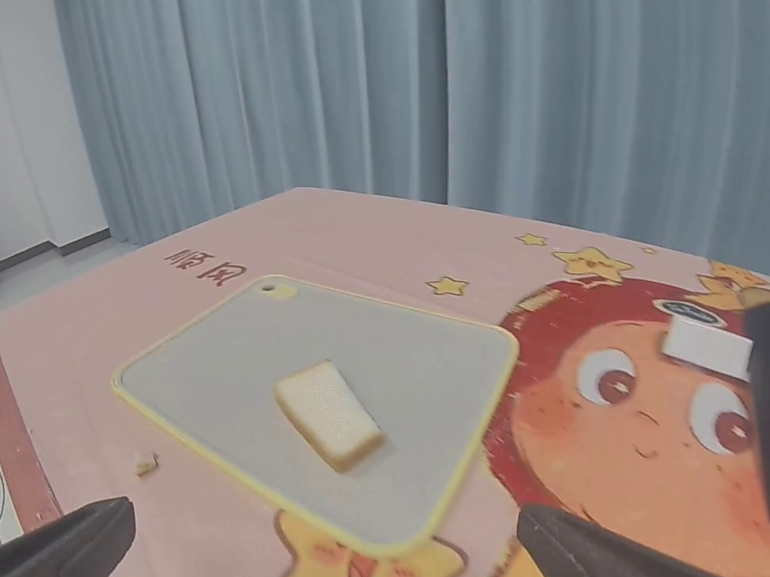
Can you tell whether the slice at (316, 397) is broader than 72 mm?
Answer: No
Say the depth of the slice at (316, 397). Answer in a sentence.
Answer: It's roughly 241 mm from the lens.
